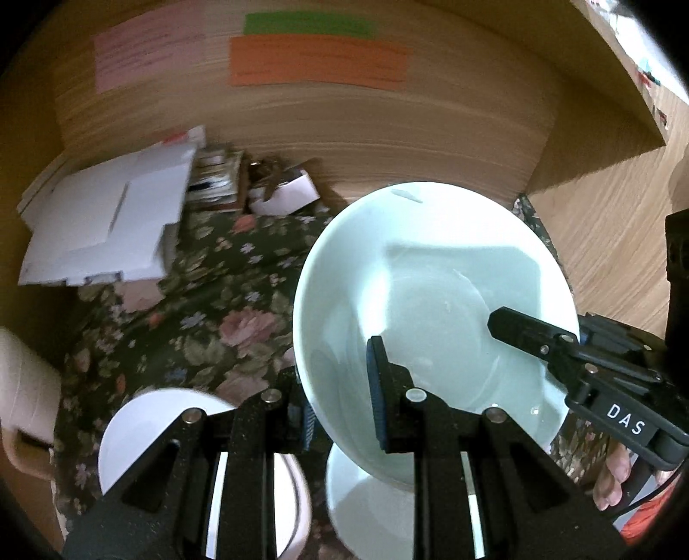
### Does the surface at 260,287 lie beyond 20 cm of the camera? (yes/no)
Yes

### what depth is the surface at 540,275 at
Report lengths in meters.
Close to 0.121 m.

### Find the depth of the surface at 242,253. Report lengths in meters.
About 0.245 m.

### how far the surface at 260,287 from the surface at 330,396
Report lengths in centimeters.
About 22.3 cm.

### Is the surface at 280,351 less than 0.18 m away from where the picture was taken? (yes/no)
No

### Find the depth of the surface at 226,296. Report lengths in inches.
The camera is 10.9 in from the surface at 226,296.

